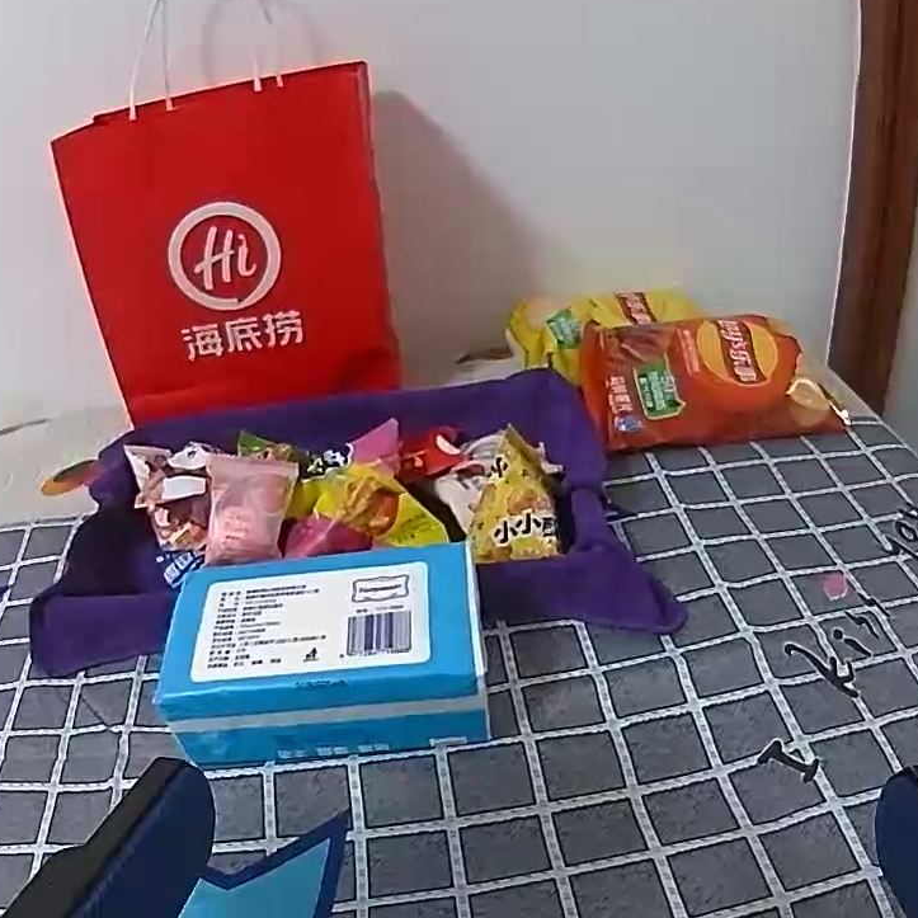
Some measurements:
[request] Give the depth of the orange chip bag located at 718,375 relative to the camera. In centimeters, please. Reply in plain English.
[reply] The orange chip bag located at 718,375 sits 55.9 cm from the camera.
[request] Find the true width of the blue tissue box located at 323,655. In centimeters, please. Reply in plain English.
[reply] A gripper closing on the blue tissue box located at 323,655 needs an opening of about 10.0 cm.
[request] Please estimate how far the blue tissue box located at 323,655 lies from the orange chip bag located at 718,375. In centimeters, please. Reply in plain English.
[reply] The blue tissue box located at 323,655 and the orange chip bag located at 718,375 sit about 36.0 cm from each other.
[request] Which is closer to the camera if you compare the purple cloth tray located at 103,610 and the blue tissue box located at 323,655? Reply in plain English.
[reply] Of the purple cloth tray located at 103,610 and the blue tissue box located at 323,655, the lower depth value goes to the blue tissue box.
